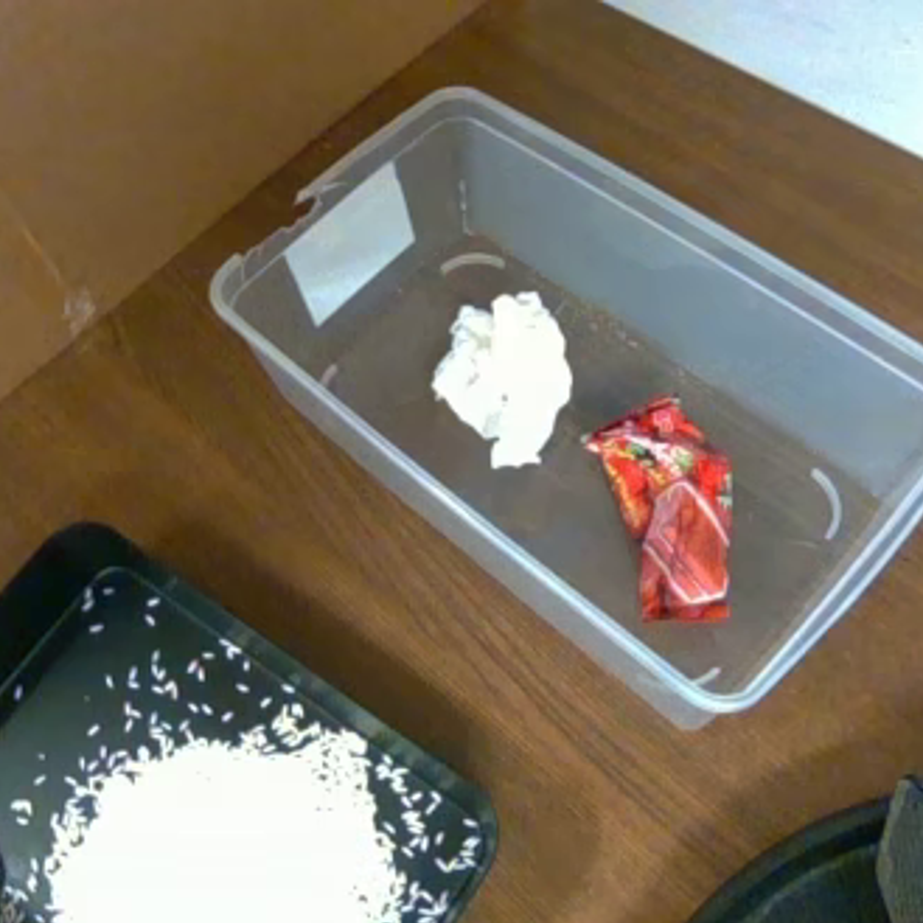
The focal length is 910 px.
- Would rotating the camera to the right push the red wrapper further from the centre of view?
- No
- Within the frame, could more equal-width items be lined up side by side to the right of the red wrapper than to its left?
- No
